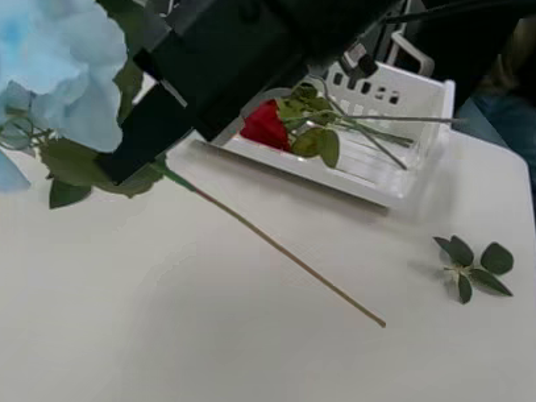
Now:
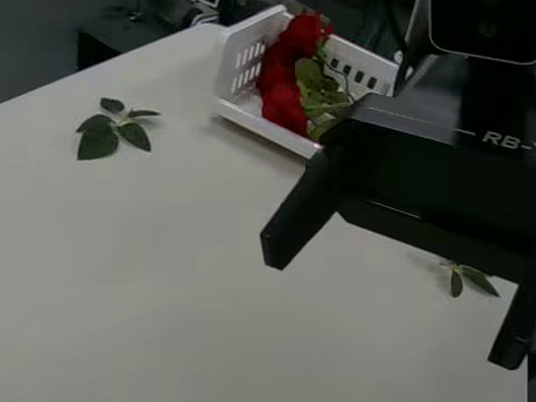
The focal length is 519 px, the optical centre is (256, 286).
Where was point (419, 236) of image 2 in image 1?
moved
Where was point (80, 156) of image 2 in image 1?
[53, 204]
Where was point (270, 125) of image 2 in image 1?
[249, 144]
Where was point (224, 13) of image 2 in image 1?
hidden
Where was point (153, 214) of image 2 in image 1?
[133, 257]
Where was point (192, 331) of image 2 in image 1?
[184, 383]
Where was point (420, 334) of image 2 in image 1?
[431, 351]
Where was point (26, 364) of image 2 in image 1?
out of view
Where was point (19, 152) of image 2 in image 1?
out of view
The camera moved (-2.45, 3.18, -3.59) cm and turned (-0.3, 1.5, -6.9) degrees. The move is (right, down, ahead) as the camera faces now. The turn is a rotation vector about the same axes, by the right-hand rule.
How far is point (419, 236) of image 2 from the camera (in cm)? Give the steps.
In image 1: it moved, so can't triangulate
Depth by eye ≈ 23.3 cm
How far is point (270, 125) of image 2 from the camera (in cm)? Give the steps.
In image 1: (249, 144)
Lens distortion: small
Corrected for the turn = (249, 144) rotated by (0.3, -1.5, 6.9) degrees = (253, 140)
Shift in x = 253 − 270 = -17 px
Pixels from centre = 253 − 256 = -3 px
Depth = (focal length × move right − pixels from centre × move ahead) / shift = (519 × (-2.45) − (-3) × (-3.59)) / (-17) = (-1271.55 − 10.77) / (-17) = -1282.32 / (-17) = 75.4 cm
